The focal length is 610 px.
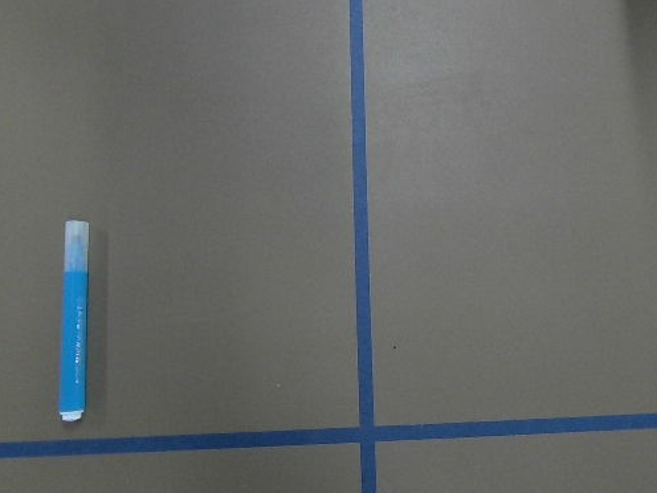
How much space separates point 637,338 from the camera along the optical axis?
1.389ft

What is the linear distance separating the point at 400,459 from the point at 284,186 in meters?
0.206

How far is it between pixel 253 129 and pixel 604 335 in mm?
292

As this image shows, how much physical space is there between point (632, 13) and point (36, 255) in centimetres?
48.1

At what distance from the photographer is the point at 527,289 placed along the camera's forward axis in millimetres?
430

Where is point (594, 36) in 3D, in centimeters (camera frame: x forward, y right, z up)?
(46.1, 20.6, 16.3)

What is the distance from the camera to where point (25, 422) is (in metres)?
0.419

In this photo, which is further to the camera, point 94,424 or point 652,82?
point 652,82

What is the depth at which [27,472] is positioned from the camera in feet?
1.359

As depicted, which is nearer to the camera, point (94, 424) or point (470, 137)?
point (94, 424)

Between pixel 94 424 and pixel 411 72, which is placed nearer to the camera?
pixel 94 424

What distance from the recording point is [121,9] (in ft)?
1.535

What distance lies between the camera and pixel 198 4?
0.468 m

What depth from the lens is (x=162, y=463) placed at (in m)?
0.414

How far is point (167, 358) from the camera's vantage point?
0.425 meters

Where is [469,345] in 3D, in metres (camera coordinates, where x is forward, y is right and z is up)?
(0.424, 0.098, -0.069)

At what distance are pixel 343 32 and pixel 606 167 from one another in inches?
8.74

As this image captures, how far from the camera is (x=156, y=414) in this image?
0.419 metres

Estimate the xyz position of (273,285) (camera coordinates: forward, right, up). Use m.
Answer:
(0.433, -0.038, -0.027)

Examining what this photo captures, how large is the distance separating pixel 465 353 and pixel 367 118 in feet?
0.604

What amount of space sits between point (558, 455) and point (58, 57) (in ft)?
1.503
